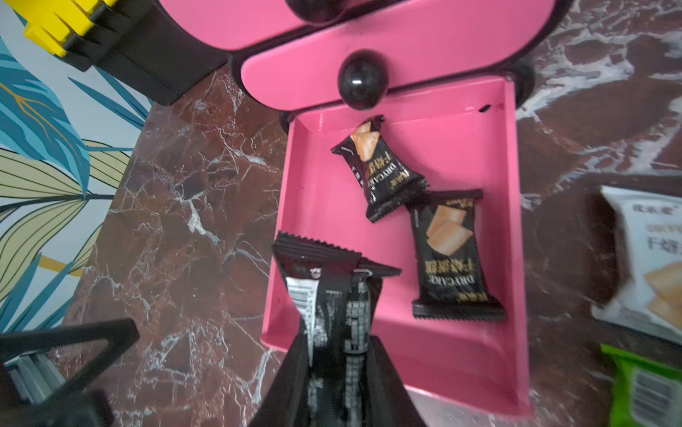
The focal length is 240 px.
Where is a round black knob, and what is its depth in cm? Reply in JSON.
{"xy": [363, 74], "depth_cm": 13.1}
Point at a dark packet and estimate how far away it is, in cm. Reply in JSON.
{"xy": [389, 183], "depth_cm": 18.5}
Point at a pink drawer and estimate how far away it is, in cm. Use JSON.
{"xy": [463, 362], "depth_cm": 15.6}
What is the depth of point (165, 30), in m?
0.31
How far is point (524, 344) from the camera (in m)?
0.13
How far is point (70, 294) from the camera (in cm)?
44.4
